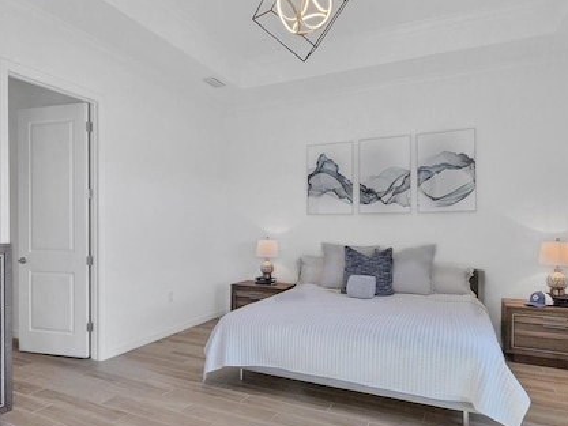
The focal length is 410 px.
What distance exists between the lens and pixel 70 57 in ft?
10.9

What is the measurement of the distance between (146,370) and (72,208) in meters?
1.57

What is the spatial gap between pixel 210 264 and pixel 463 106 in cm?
343

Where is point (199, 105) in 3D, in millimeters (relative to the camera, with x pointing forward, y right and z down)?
(4998, -1040, -1304)

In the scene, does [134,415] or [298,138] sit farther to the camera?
[298,138]

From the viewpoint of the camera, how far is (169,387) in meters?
2.92

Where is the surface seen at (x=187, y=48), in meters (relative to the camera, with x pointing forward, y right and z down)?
(3.82, -0.90, -1.52)

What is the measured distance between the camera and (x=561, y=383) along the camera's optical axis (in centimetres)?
309

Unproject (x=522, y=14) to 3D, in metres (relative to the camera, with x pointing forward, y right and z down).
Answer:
(3.61, 2.02, -1.68)

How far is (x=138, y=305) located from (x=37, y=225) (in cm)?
119

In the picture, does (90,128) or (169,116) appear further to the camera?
(169,116)

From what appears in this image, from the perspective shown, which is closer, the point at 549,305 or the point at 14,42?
the point at 14,42

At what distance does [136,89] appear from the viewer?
402 cm

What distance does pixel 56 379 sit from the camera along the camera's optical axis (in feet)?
9.96

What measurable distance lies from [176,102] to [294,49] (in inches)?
56.2

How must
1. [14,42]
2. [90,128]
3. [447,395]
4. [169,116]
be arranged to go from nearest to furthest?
[447,395]
[14,42]
[90,128]
[169,116]

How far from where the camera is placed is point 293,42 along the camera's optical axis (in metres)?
4.26

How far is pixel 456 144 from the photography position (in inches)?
170

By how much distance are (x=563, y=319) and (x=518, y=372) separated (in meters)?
0.59

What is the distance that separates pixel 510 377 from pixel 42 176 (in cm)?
398

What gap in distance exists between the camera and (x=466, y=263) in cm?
422

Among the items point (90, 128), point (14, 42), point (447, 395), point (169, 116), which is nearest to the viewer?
point (447, 395)

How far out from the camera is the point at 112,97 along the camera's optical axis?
372 centimetres
